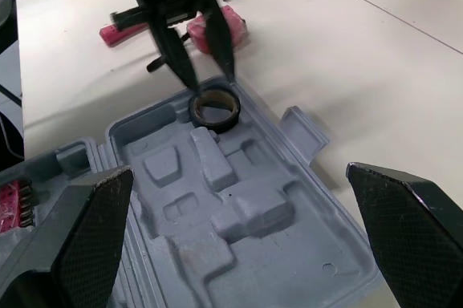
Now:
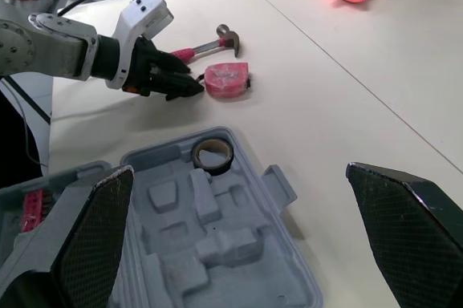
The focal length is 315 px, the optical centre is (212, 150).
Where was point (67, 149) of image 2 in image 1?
[43, 131]
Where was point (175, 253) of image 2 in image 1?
[187, 231]
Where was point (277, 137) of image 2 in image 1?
[287, 79]
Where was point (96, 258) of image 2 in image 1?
on the gripper
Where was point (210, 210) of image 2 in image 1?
[222, 174]
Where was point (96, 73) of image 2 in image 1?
moved
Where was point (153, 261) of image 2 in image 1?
[161, 244]
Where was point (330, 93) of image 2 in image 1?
[341, 22]
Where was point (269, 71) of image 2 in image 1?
[265, 10]
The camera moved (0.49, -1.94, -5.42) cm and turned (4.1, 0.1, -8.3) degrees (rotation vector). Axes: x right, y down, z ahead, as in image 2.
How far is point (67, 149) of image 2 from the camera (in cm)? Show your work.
In image 1: (43, 131)
Lens distortion: small
Without the rotation = (43, 131) rotated by (-4.1, -0.1, 8.3) degrees = (46, 129)
Parallax in x = 46 - 67 = -21 px
Pixels from centre = 46 - 212 = -166 px
Depth = (focal length · move right - pixels from centre · move ahead) / parallax = (315 · 0.49 - (-166) · (-5.42)) / (-21) = (154.35 - 899.72) / (-21) = -745.37 / (-21) = 35.5 cm
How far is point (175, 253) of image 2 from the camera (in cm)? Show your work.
In image 1: (187, 231)
Lens distortion: small
Without the rotation = (187, 231) rotated by (-4.1, -0.1, 8.3) degrees = (173, 251)
Parallax in x = 173 - 175 = -2 px, too small to triangulate
Estimated depth ≈ 25.6 cm
